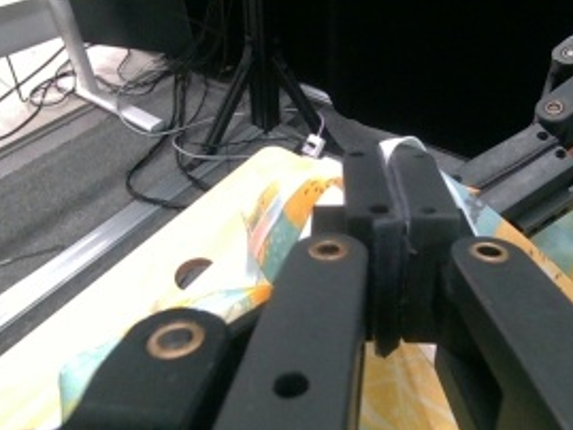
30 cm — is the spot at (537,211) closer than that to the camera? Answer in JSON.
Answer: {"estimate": true}
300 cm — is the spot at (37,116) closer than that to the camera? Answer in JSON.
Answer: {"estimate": true}
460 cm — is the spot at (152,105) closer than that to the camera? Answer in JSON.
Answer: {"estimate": true}
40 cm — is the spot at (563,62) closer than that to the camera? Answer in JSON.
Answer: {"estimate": true}
